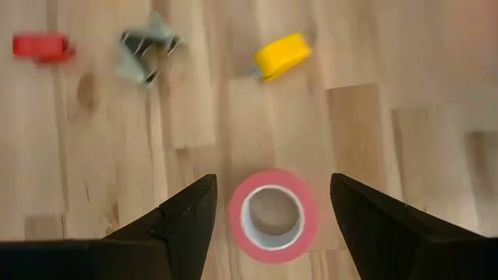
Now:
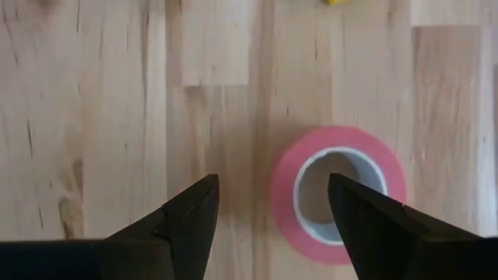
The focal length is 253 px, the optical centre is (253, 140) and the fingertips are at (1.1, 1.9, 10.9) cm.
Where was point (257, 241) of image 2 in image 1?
[231, 249]
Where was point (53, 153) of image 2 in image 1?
[100, 200]
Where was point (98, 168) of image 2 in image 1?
[127, 208]
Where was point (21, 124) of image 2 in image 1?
[81, 182]
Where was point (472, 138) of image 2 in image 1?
[381, 166]
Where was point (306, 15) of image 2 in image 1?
[250, 93]
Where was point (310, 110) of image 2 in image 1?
[259, 158]
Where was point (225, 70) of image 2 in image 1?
[199, 135]
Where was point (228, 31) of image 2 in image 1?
[199, 109]
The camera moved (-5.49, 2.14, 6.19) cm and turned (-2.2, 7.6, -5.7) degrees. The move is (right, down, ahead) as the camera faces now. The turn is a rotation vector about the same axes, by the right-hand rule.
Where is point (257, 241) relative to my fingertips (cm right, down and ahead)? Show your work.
Match in image 1: (231, 249)
Lens distortion: small
With the camera's turn undone = (231, 249) rotated by (2.2, -7.6, 5.7) degrees = (187, 236)
Parallax in x = 187 - 257 = -70 px
Pixels from centre = 187 - 253 = -66 px
Depth = (focal length · move right - pixels from centre · move ahead) / parallax = (253 · (-5.49) - (-66) · 6.19) / (-70) = (-1388.97 - (-408.54)) / (-70) = -980.43 / (-70) = 14.0 cm
Right of the camera = (x - centre x) · depth / focal length = (257 - 253) · 14.0 / 253 = 0.2 cm
Down from the camera = (y - centre y) · depth / focal length = (241 - 140) · 14.0 / 253 = 5.6 cm
From the fingertips = (right, down, depth) - fingertips = (0.2, 5.6, 14.0) - (1.1, 1.9, 10.9) = (-0.9, 3.7, 3.1) cm
Between the fingers? no
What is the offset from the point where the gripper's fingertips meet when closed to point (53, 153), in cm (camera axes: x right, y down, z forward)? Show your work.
Match in image 1: (100, 200)
Lens distortion: small
With the camera's turn undone = (100, 200) rotated by (2.2, -7.6, 5.7) degrees = (46, 177)
Parallax in y = 177 - 153 = 24 px
Pixels from centre = 177 - 140 = 37 px
Depth = (focal length · move down - pixels from centre · move ahead) / parallax = (253 · 2.14 - 37 · 6.19) / 24 = (541.42 - 229.03) / 24 = 312.39 / 24 = 13.0 cm
Right of the camera ≈ -10.5 cm
Down from the camera ≈ 0.7 cm
From the fingertips = (right, down, depth) - fingertips = (-10.5, 0.7, 13.0) - (1.1, 1.9, 10.9) = (-11.6, -1.2, 2.1) cm
Between the fingers? no
